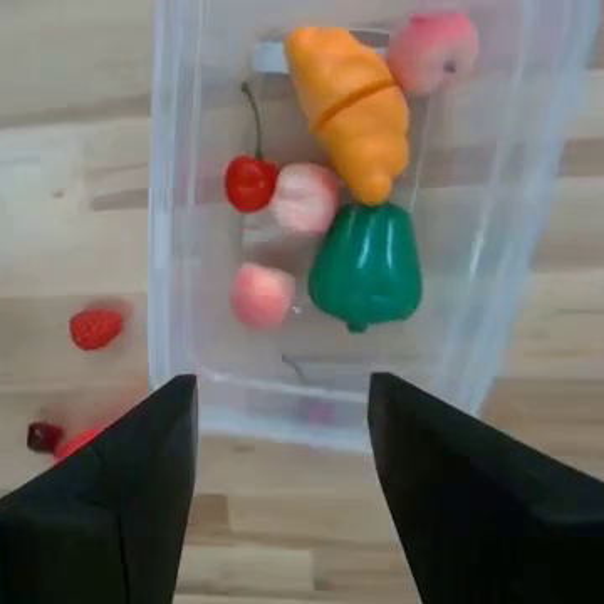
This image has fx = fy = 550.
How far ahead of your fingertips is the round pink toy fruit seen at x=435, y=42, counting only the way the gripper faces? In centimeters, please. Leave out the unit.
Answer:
12.3
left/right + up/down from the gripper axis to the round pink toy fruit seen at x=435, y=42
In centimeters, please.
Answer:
right 6.1, up 7.5
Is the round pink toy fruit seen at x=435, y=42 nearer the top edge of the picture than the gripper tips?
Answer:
yes
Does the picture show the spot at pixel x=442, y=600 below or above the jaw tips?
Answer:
below
